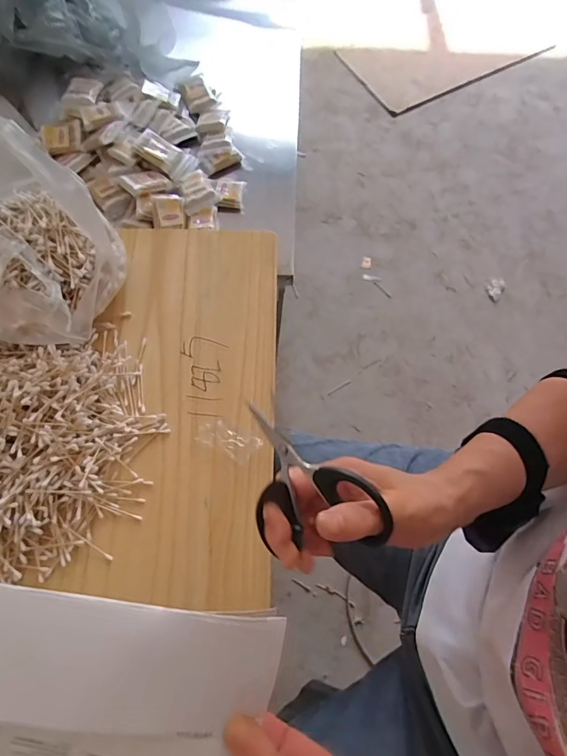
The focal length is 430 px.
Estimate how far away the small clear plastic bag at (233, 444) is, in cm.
56.2
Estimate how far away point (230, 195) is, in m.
0.76
